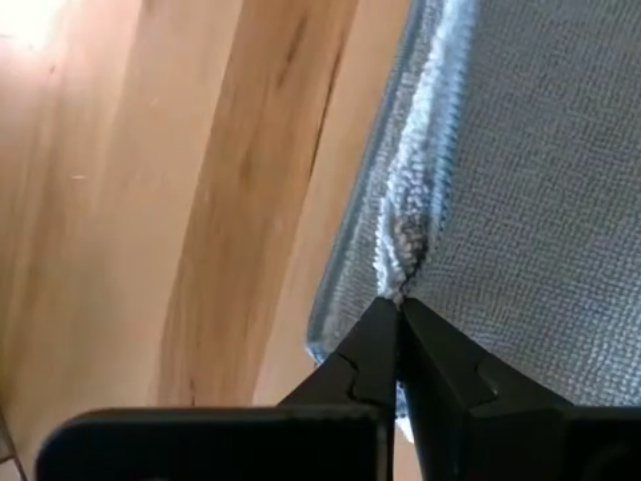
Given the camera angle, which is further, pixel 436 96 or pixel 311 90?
pixel 311 90

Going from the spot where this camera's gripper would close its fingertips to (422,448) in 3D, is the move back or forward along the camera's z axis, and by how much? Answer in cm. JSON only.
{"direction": "back", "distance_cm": 2.8}

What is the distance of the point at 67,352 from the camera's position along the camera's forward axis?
19.0 centimetres

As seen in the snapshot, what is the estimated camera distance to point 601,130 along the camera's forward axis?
4.55 inches

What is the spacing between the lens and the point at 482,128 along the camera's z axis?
0.425 ft

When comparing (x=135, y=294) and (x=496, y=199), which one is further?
(x=135, y=294)

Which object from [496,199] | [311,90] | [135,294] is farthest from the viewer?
[135,294]

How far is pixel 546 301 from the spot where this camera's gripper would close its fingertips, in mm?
45

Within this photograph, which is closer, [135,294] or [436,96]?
[436,96]

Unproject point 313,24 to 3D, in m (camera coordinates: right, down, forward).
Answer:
(-0.002, -0.077, 0.155)

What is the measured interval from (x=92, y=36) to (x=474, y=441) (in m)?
0.203

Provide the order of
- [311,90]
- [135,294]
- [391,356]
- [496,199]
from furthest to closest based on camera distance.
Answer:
[135,294], [311,90], [496,199], [391,356]

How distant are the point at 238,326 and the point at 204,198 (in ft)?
0.165

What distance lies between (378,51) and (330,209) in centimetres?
5.7

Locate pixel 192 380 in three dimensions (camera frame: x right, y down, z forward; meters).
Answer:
(-0.049, 0.054, 0.172)

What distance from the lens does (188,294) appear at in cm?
17.2

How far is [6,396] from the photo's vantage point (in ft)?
0.656

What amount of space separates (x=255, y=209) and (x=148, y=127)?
5.6cm

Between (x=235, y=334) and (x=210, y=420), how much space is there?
0.441 feet

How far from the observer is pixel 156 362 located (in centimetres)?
17.7

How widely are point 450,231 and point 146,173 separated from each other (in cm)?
12.0

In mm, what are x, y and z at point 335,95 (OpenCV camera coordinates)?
(6, -51, 153)

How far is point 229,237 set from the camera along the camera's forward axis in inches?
6.55

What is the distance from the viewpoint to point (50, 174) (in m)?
0.192

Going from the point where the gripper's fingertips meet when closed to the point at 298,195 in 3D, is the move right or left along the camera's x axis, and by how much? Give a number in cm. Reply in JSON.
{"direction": "left", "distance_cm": 2.9}

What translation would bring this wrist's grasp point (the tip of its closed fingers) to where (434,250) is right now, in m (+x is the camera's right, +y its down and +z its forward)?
(0.014, -0.017, 0.024)

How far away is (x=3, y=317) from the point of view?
200mm
